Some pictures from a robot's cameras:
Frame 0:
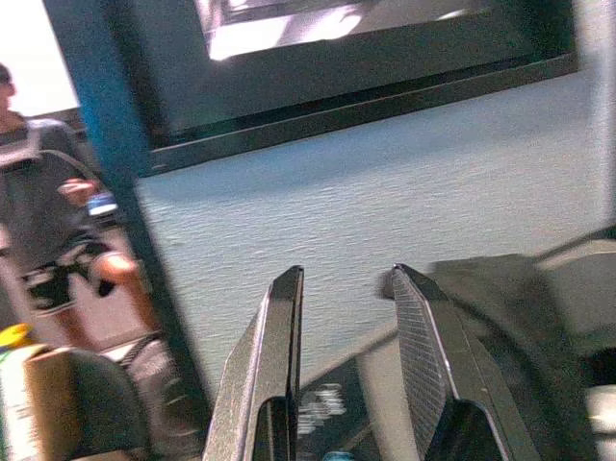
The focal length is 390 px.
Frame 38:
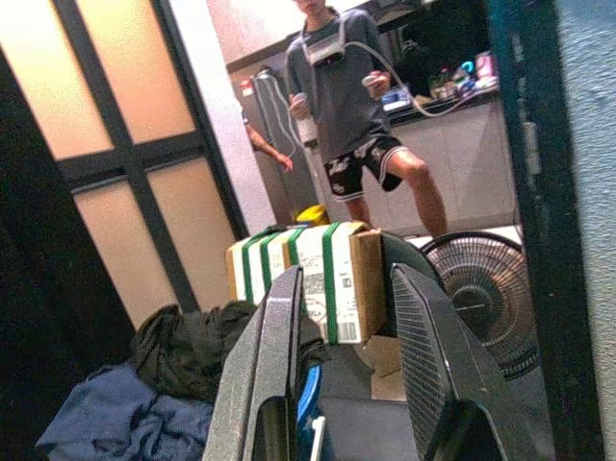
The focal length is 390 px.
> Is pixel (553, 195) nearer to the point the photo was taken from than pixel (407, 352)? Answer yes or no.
no
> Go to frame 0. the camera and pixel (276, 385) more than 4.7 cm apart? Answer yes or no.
yes
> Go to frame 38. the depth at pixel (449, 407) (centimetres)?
6.8 cm
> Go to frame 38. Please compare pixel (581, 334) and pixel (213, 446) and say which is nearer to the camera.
pixel (213, 446)
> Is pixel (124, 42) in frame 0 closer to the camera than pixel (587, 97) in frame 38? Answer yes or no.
no
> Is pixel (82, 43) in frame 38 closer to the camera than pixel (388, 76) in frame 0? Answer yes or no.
no
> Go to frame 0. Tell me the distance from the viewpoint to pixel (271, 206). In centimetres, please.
44.7 cm
